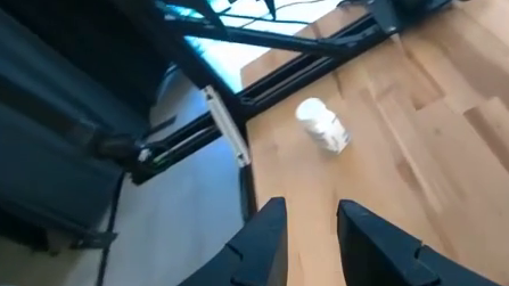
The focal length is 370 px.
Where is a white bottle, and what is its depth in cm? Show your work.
Position in the image: (322, 124)
Edges: (302, 102), (344, 148)
Span in pixels = sqrt((344 - 302)**2 + (148 - 102)**2) = 62 px
True span ~ 9.2 cm
Depth = focal length * true span / span in pixels = 370 * 9.2 / 62 = 54.9 cm
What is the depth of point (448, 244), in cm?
39.5
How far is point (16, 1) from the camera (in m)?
2.136
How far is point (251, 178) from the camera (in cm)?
62.2
